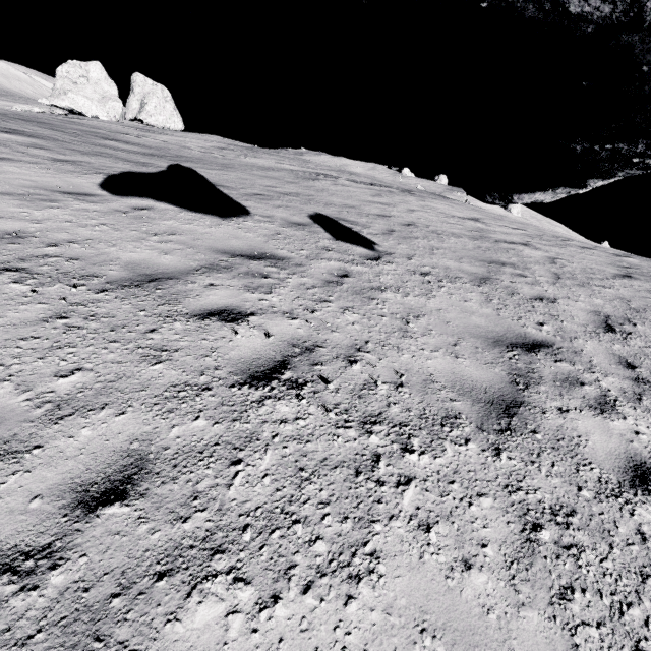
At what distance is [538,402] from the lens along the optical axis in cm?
328

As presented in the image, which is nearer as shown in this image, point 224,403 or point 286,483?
point 286,483

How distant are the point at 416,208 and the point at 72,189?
431 inches

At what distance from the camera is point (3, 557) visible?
1479mm

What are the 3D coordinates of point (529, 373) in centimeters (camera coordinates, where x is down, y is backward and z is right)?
(55, -372, 233)

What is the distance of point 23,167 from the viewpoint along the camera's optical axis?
6.99 metres

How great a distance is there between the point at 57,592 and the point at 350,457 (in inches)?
63.8

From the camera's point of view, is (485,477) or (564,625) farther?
(485,477)

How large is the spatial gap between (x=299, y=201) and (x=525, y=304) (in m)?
6.96

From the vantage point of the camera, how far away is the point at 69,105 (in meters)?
33.8

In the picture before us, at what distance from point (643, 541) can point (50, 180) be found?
985cm

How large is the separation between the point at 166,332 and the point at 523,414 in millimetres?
3477

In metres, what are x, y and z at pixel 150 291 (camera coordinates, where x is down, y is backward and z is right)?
(-0.39, -3.70, -1.99)

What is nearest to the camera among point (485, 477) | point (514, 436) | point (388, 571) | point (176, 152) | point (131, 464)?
point (388, 571)

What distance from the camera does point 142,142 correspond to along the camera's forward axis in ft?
47.9

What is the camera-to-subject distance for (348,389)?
2914mm

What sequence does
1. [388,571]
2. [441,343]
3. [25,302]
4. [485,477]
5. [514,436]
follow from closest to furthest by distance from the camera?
1. [388,571]
2. [485,477]
3. [514,436]
4. [25,302]
5. [441,343]

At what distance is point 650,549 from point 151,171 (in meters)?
11.8

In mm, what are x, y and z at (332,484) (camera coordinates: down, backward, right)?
(1021, -2088, 42)

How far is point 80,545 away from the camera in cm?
157

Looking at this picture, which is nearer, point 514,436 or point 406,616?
point 406,616

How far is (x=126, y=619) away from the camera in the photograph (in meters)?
1.38

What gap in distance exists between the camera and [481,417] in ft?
9.57
